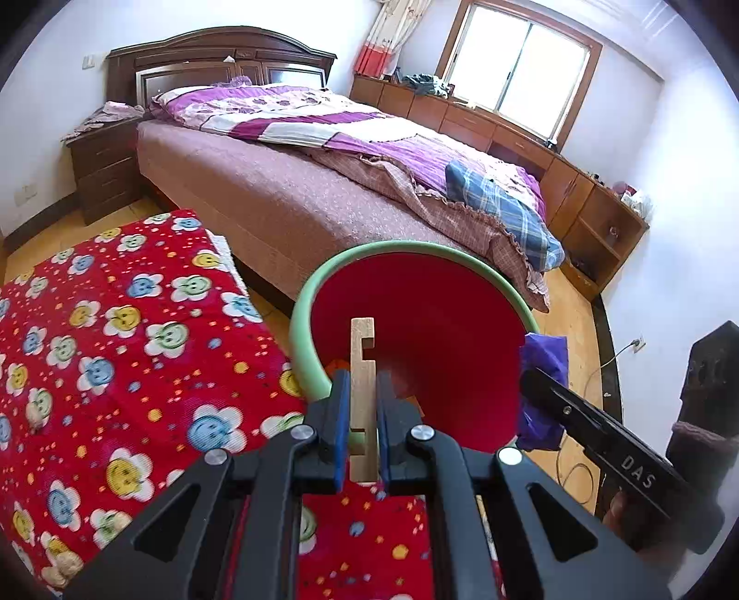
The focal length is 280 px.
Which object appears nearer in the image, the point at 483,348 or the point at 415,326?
the point at 483,348

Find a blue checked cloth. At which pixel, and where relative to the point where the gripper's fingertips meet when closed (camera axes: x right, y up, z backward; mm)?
(504,203), offset (315, 267, -436)

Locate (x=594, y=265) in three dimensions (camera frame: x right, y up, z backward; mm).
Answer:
(1907, 336, -1797)

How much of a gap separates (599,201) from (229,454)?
2.644 m

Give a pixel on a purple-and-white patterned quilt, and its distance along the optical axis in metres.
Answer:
[296, 116], 1.123 metres

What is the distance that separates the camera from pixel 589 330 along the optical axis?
1420mm

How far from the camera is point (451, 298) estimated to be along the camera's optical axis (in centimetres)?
33.0

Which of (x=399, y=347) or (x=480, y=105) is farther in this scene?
(x=480, y=105)

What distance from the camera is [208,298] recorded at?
213 millimetres

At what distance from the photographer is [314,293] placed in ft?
0.727

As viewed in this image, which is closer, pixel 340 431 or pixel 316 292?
pixel 340 431

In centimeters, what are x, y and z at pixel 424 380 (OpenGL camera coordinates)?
(8.7, -11.2, -40.7)

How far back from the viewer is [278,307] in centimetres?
86.4

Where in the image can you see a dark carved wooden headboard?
[217,60]

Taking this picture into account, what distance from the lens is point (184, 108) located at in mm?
924

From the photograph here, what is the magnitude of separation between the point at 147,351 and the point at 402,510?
0.208 m

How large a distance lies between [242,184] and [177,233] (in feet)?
1.641

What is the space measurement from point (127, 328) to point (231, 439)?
0.436 ft

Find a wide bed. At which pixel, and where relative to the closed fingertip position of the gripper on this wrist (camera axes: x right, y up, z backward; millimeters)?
(259,185), offset (-280, 349, -530)

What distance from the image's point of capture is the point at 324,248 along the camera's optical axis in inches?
24.57

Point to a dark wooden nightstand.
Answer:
[104,162]

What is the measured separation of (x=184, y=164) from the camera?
778 millimetres

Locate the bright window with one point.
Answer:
[517,65]
